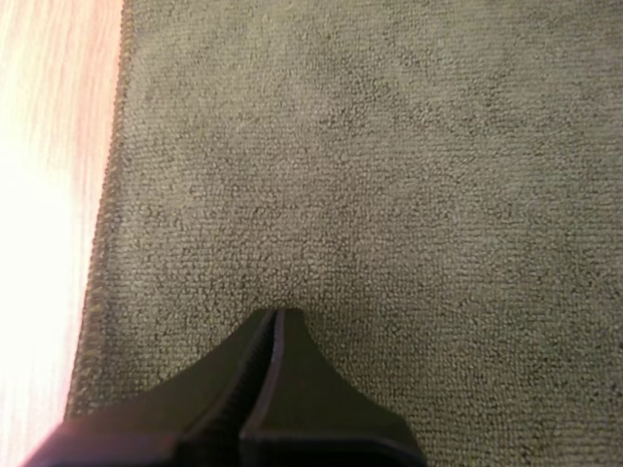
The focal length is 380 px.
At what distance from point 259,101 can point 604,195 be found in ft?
0.41

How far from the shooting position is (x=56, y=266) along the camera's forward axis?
0.13m

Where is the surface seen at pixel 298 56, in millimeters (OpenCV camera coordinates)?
(-8, -68, 146)

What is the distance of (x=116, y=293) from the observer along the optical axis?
0.437 ft

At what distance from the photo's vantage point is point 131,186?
0.460 feet

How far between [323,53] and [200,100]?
0.05 m

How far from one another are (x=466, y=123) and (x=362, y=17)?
5.7cm

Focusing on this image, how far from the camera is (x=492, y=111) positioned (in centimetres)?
13.3

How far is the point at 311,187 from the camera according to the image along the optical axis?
14.1 cm

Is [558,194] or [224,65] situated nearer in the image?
[558,194]

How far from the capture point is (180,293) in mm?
134

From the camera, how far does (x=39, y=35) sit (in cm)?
14.5

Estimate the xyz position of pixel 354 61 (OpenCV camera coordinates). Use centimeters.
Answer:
(1.4, -6.4, 14.2)

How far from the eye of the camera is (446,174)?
135mm

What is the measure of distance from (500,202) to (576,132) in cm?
3.5

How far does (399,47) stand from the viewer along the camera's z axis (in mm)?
140

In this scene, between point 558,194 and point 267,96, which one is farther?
point 267,96

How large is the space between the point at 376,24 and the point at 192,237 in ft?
0.35

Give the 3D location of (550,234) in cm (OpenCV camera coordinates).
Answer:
(7.8, 0.1, 12.7)

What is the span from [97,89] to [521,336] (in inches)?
6.89
